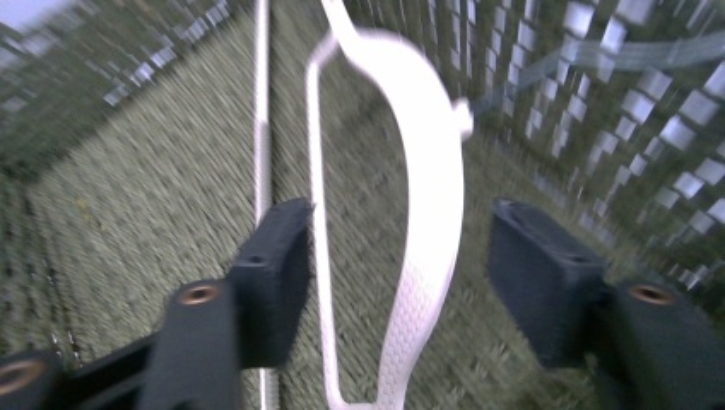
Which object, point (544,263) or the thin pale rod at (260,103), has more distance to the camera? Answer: the thin pale rod at (260,103)
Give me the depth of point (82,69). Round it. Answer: approximately 24 centimeters
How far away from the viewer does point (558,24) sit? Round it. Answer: approximately 11 centimeters
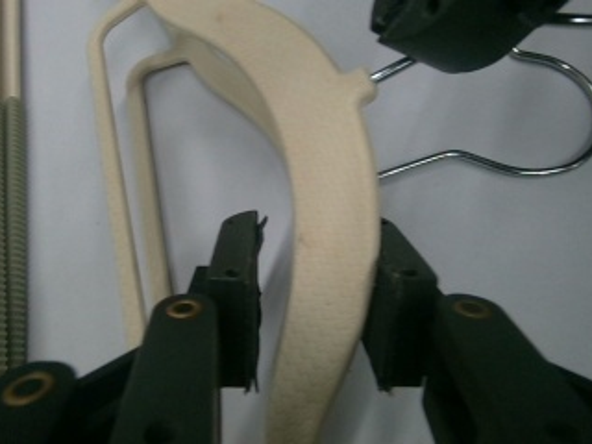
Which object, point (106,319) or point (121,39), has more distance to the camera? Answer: point (121,39)
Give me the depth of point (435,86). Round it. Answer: approximately 14 centimeters
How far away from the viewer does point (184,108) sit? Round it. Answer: approximately 15 centimeters
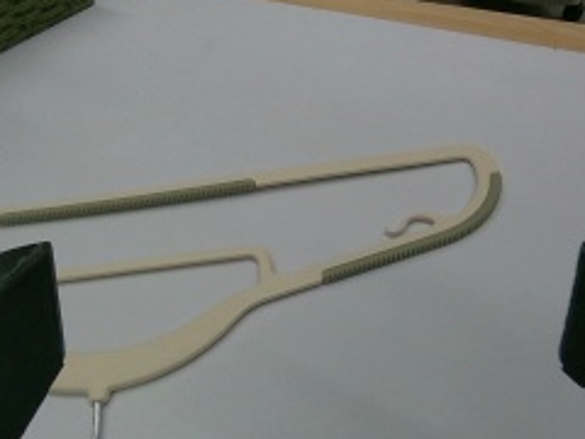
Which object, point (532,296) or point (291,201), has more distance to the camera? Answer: point (291,201)
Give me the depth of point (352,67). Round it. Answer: approximately 39 centimeters
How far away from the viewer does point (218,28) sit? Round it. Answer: approximately 46 centimeters
